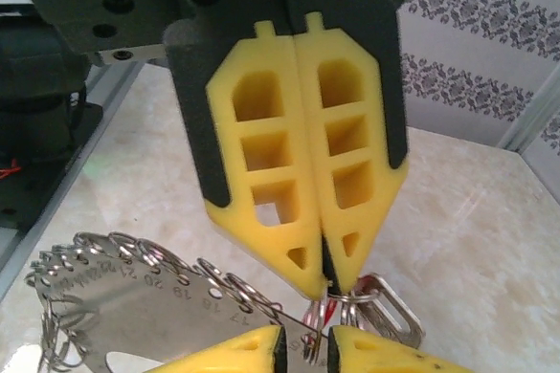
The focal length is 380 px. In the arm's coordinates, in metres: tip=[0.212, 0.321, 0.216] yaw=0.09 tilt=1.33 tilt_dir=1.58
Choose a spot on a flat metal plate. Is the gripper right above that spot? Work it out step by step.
Flat metal plate: pixel (124, 304)
Where the gripper would land: below the picture
Offset right in the picture ≈ -0.055 m
Offset up in the picture ≈ 0.029 m
Picture right, in the arm's axes = (cos(yaw), sin(yaw)) = (cos(0.09), sin(0.09)) = (0.996, 0.090)
Picture up, in the arm's axes = (-sin(yaw), cos(yaw)) = (-0.090, 0.996)
Move = offset right * picture right + offset up * picture up = -0.055 * (0.996, 0.090) + 0.029 * (-0.090, 0.996) = (-0.057, 0.024) m
New position = tip + move = (0.212, 0.321) + (-0.057, 0.024) = (0.155, 0.345) m
Distance to move = sqrt((-0.057)^2 + 0.024^2) = 0.062 m
Lined up (within 0.02 m)? 0.062 >= 0.02, so no
